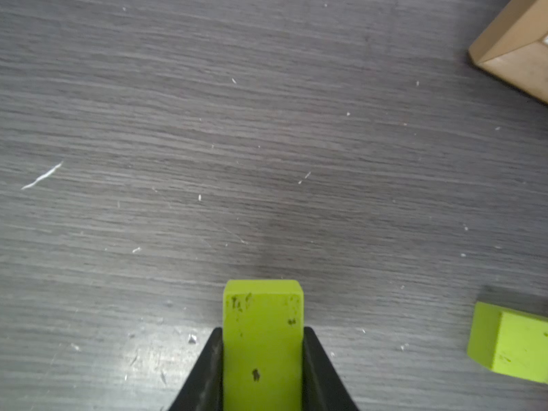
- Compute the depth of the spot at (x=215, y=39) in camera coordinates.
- Somewhere near 0.13 m.
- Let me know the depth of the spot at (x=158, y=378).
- I'd estimate 0.12 m.
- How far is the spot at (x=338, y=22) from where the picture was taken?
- 0.13 m from the camera.
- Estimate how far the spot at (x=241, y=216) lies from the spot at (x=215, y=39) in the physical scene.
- roughly 0.09 m
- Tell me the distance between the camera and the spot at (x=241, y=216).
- I'd say 0.12 m.
